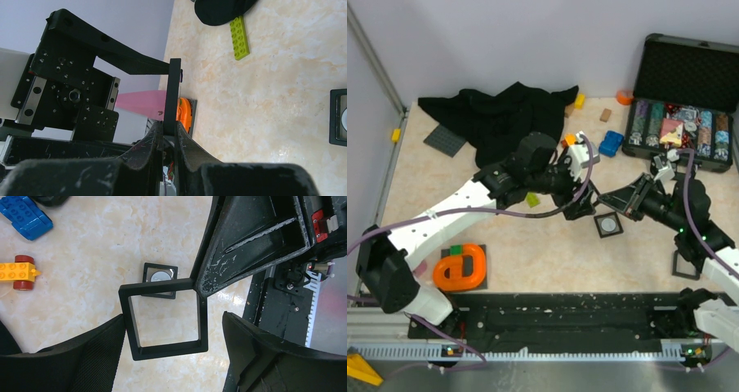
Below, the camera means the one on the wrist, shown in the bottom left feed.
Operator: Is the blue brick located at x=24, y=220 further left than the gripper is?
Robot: Yes
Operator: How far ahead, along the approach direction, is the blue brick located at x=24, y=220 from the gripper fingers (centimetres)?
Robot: 22.4 centimetres
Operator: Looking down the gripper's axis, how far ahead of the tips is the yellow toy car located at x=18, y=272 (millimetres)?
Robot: 146 millimetres
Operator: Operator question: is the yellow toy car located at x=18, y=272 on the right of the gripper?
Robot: No
